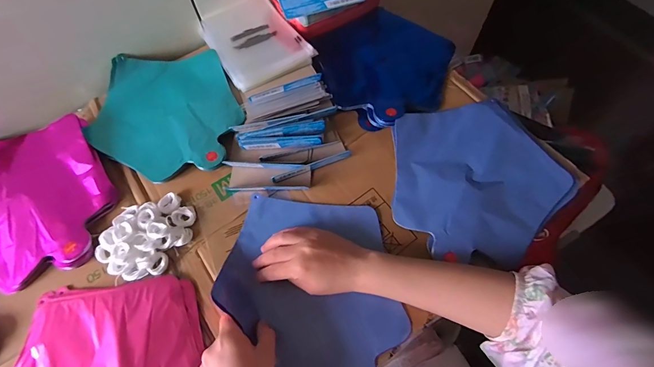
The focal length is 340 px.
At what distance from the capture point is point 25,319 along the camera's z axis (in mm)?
416

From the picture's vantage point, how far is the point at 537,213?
17.64 inches

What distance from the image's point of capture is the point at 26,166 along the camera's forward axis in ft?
1.63

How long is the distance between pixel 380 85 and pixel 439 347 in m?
0.44

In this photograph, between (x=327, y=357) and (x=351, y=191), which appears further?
(x=351, y=191)

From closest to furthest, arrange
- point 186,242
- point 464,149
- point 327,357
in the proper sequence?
1. point 327,357
2. point 186,242
3. point 464,149

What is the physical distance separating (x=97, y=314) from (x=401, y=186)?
0.41 m

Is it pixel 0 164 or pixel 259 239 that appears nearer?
pixel 259 239

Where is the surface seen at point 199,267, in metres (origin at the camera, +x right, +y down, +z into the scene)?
(-0.161, 0.107, 0.433)

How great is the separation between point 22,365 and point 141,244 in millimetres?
174

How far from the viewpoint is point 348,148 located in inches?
19.95

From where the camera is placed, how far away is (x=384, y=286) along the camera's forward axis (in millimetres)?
389

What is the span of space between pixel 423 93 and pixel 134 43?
20.27 inches

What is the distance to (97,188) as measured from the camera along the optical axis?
0.47 meters

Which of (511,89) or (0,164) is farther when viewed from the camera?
(511,89)

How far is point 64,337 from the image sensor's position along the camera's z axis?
0.39 metres

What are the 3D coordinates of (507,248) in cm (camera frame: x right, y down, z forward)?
(23.0, 8.3, 43.4)

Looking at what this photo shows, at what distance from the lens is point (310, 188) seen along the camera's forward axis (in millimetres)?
477

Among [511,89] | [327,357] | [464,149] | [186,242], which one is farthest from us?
[511,89]

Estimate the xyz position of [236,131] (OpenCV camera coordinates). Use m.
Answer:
(-0.132, -0.077, 0.497)

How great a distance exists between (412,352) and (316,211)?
10.96 inches

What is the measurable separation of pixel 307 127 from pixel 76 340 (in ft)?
1.23

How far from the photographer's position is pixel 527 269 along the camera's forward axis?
1.263ft
